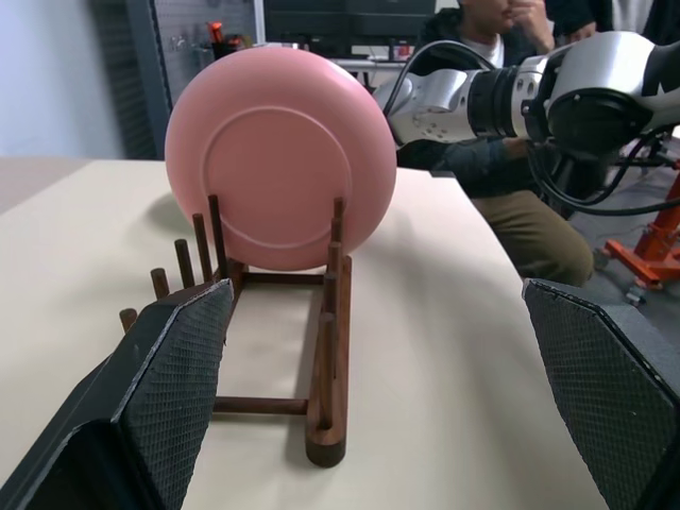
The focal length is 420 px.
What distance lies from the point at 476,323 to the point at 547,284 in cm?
27.0

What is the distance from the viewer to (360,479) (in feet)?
0.747

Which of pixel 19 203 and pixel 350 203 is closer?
pixel 350 203

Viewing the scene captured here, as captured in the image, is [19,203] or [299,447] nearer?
[299,447]

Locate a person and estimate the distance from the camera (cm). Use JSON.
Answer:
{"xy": [499, 31], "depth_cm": 93.0}

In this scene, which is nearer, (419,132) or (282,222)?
(282,222)

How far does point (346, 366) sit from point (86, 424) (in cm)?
24.0

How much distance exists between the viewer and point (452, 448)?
0.804 feet

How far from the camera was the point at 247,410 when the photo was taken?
0.255 m

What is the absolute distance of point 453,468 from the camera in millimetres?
234

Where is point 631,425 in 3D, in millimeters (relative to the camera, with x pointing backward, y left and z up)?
(-65, -45, -26)

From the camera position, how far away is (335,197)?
33.3 cm

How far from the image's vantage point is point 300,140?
0.310 m

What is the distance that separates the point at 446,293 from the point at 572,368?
1.018 feet

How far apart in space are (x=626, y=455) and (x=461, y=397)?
0.738 ft

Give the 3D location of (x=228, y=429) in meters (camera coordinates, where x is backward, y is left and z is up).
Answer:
(-0.254, 0.067, -0.104)

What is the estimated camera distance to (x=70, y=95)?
3.092 ft

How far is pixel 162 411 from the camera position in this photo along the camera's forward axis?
66mm
